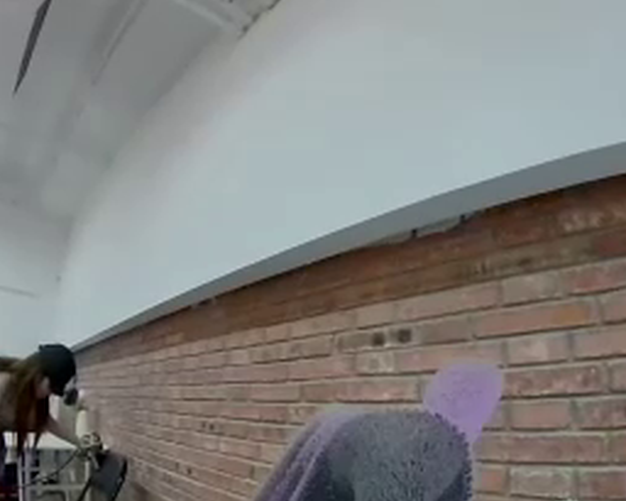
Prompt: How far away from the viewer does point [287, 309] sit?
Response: Roughly 109.8 centimeters.

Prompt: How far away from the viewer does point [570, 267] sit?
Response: Roughly 56.0 centimeters.

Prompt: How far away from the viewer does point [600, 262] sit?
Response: Roughly 52.3 centimeters.

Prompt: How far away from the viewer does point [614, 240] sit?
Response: Roughly 51.5 centimeters.

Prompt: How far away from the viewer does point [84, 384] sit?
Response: Roughly 286.4 centimeters.

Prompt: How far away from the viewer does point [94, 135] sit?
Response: Roughly 312.3 centimeters.

